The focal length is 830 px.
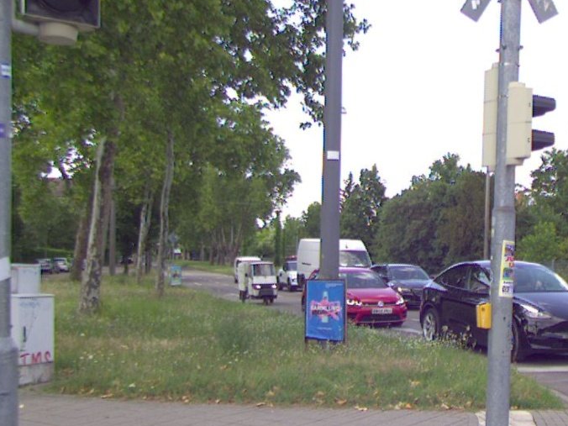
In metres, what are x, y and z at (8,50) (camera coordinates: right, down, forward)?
(-0.95, -0.54, 3.17)

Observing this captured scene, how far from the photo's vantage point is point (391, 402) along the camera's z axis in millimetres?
8833

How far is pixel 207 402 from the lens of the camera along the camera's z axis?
9160mm

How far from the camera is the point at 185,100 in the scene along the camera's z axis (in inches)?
888

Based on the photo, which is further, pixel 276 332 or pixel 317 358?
pixel 276 332

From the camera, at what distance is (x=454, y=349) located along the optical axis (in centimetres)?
1138

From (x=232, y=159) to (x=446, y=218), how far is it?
32.9 metres

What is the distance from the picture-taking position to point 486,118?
23.2 feet

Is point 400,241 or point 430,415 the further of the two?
point 400,241

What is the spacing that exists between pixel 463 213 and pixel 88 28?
65830 mm

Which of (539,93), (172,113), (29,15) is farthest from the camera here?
(172,113)

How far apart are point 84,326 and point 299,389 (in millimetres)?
7390

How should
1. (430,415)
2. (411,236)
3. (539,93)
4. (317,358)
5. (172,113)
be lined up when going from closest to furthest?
(539,93) < (430,415) < (317,358) < (172,113) < (411,236)

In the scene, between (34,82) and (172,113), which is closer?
(34,82)

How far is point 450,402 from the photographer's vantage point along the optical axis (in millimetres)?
8726

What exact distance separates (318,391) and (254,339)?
192 inches

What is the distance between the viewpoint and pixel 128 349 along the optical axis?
12782 millimetres

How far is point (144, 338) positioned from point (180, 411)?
6.31 m

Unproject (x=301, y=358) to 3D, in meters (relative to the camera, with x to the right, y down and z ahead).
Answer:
(0.26, 1.91, 11.37)

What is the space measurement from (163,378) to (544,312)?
20.4ft

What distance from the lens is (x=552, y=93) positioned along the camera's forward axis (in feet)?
21.1

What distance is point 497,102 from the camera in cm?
700

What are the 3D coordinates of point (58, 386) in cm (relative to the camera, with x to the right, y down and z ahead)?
(-257, 195, 1000)
